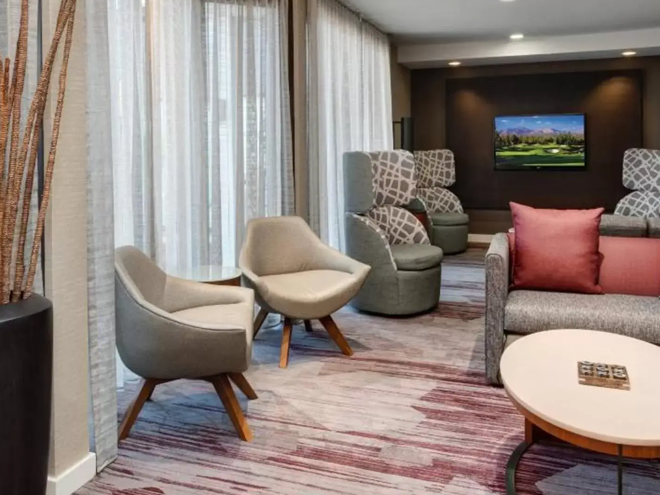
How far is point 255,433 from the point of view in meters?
2.92

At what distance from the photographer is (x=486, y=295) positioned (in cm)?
340

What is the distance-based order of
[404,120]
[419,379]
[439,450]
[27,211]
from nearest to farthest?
[27,211] < [439,450] < [419,379] < [404,120]

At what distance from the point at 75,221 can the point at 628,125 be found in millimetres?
7460

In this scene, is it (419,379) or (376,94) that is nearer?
(419,379)

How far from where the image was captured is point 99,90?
2444 millimetres

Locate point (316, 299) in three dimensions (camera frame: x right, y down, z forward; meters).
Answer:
(-0.09, 0.28, 3.61)

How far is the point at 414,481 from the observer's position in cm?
255

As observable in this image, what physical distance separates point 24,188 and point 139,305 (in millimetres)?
881

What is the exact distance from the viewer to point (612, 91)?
7.95 meters

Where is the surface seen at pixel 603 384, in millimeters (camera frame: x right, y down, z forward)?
(929, 453, 2278)

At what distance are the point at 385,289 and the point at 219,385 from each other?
2.12 m

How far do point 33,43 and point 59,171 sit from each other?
487mm

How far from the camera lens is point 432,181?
317 inches

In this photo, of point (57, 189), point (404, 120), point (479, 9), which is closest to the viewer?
point (57, 189)

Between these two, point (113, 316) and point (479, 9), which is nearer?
point (113, 316)

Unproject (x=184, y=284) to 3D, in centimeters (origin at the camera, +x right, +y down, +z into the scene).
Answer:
(-76, 18, 323)

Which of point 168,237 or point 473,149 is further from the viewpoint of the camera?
point 473,149

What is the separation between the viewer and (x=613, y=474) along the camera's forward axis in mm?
2628

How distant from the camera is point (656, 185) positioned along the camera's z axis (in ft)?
23.7

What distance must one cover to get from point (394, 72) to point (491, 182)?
2008mm

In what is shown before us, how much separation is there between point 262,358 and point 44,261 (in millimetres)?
1900

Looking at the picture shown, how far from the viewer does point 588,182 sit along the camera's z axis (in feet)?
26.9
